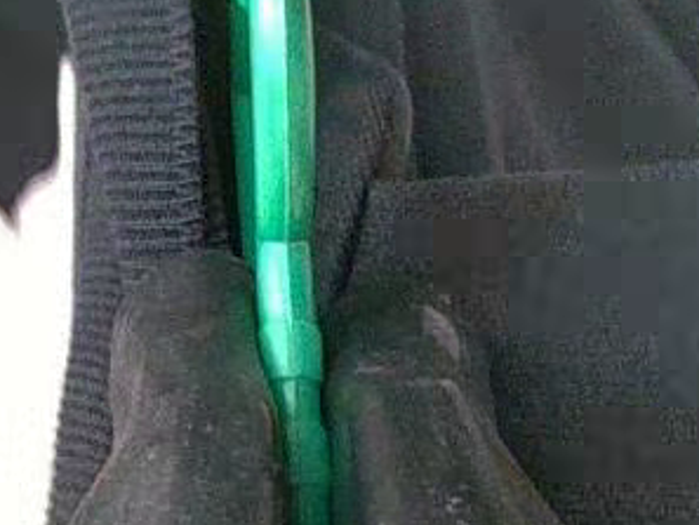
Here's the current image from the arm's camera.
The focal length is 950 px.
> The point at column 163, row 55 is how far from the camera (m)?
0.095 m
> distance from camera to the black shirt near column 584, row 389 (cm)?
10.6 cm
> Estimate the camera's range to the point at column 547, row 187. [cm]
11.1 cm
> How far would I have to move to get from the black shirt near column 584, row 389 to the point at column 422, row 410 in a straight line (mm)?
42 mm
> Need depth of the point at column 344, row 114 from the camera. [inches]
4.2 in
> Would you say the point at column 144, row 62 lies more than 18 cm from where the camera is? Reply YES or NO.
NO
